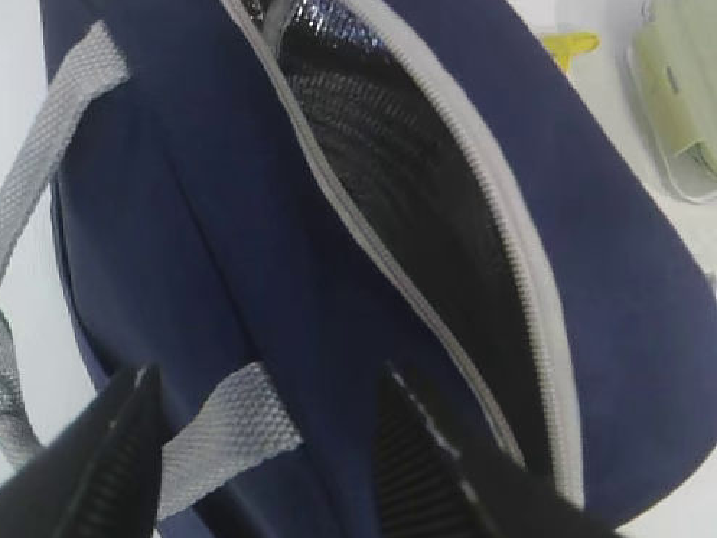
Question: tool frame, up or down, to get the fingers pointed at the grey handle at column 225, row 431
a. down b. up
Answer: a

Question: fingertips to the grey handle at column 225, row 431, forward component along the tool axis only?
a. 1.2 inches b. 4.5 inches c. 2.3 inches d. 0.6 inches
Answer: a

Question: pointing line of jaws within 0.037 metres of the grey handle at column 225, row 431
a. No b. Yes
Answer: b

